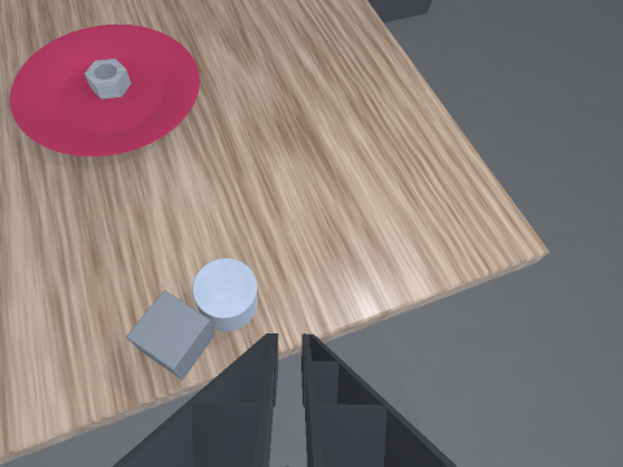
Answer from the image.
What's the camera depth reading for the plate at x=90, y=118? Use centimetres. Digits only. 45.9
How far into the scene is the nut at x=107, y=71, counting from the camera? Use centimetres. Digits only. 48.0
Depth of the point at x=83, y=47 from the viewer? Use centimetres. Digits only. 49.8
